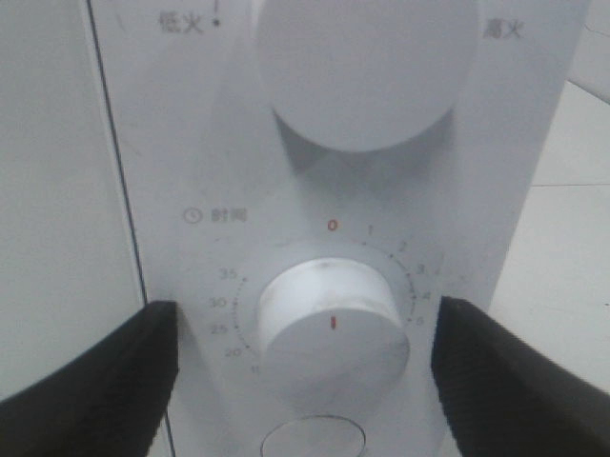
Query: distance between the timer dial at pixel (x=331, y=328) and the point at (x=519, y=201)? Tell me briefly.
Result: About 0.06 m apart.
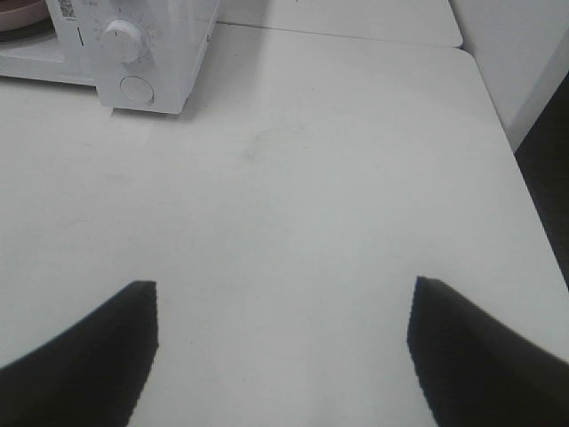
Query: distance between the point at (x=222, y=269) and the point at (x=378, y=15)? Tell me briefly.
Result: About 0.54 m apart.
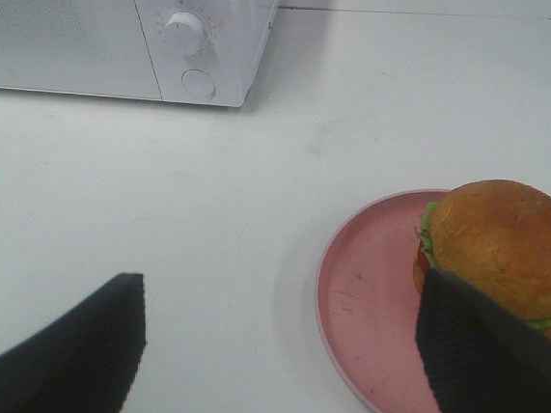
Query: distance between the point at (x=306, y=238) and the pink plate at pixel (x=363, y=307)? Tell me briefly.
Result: About 0.08 m apart.
